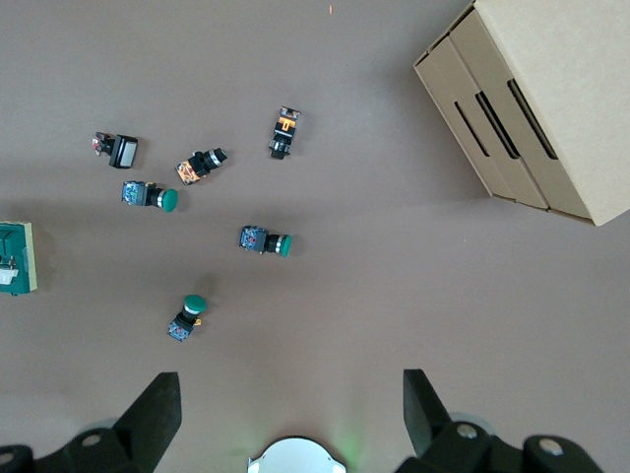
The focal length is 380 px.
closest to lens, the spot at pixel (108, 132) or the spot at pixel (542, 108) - The spot at pixel (542, 108)
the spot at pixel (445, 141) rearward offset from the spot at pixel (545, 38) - 26.3 centimetres
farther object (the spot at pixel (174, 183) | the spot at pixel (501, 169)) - The spot at pixel (174, 183)
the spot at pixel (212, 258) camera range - 64.8 centimetres
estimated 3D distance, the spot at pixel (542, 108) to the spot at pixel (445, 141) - 25.2 centimetres
